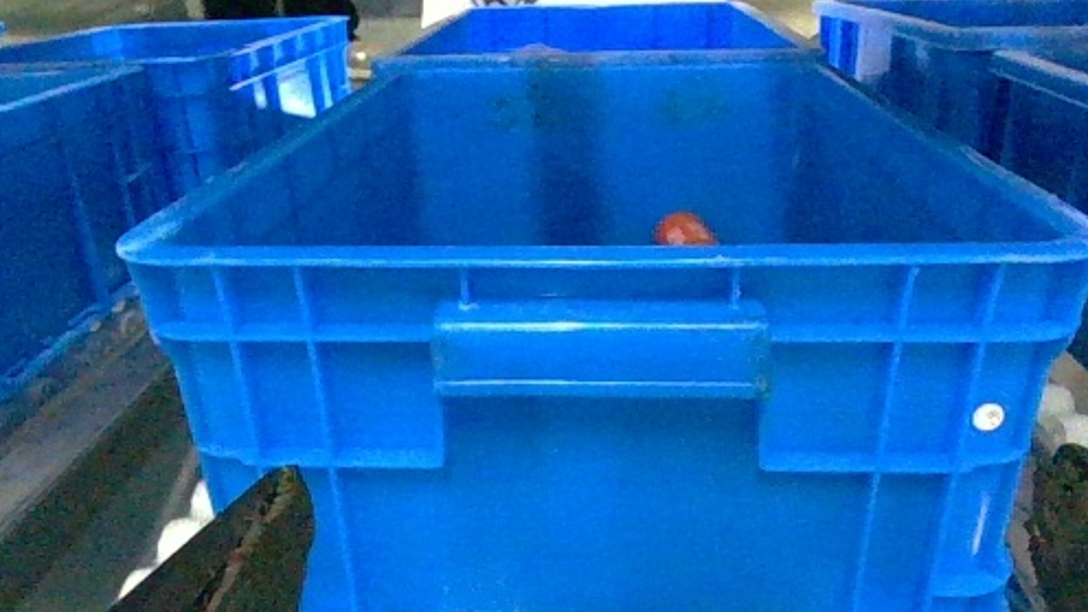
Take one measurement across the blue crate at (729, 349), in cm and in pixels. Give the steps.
Actual span ≈ 29.0 cm
Edges: (159, 338), (1056, 356)
Span in pixels = sqrt((1056 - 159)^2 + (356 - 338)^2) = 897 px
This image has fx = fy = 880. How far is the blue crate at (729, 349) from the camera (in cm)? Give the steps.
Distance = focal length * actual span / span in pixels = 880 * 29.0 / 897 = 28.5 cm
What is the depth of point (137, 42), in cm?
93.5
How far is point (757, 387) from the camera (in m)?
0.263
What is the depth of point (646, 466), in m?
0.295
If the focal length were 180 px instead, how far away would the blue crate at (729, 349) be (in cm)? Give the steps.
Distance = focal length * actual span / span in pixels = 180 * 29.0 / 897 = 5.8 cm
